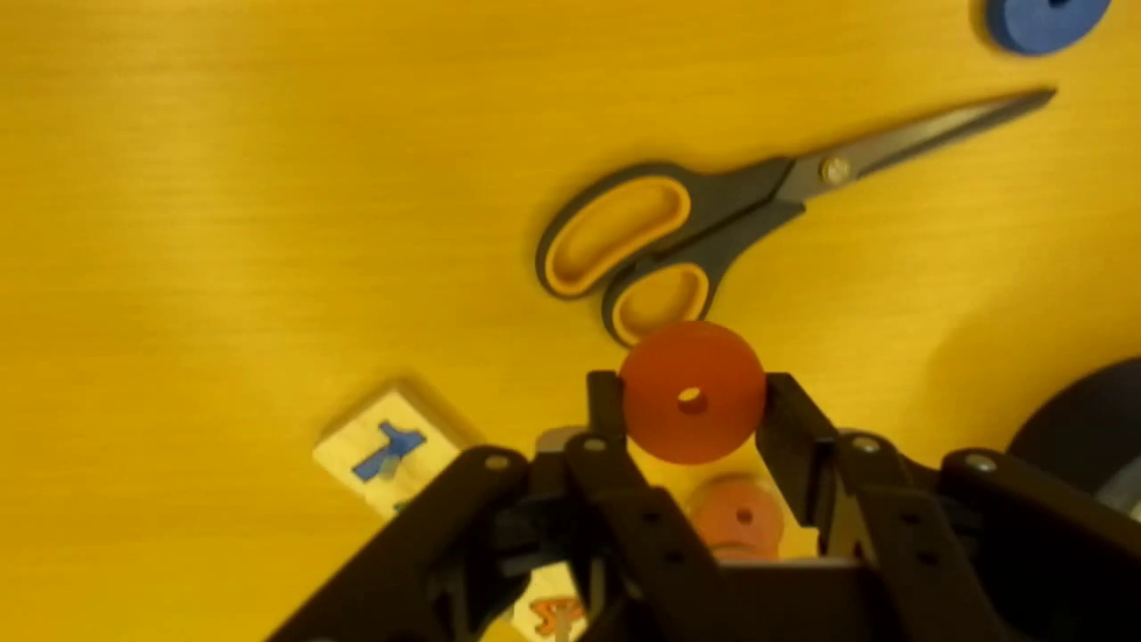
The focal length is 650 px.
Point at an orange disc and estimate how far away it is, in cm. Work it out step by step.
Pixel: (691, 375)
Edge pixels: (686, 322), (701, 463)
Apparent size = sqrt((701 - 686)^2 + (463 - 322)^2) = 142 px
Physical size: about 3.6 cm
Depth = focal length * physical size / apparent size = 650 * 3.6 / 142 = 16.5 cm
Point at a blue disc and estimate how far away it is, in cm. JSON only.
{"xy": [1036, 28], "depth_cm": 21.9}
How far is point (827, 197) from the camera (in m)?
0.253
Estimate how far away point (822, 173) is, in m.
0.240
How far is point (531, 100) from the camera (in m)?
0.236
